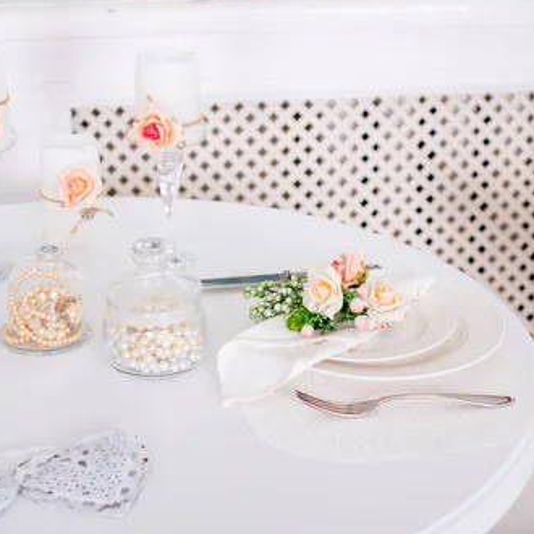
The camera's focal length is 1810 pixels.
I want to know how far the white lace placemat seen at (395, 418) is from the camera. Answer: ~1.65 m
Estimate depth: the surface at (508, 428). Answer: ~1.64 m
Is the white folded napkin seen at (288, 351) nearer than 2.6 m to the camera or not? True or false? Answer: true
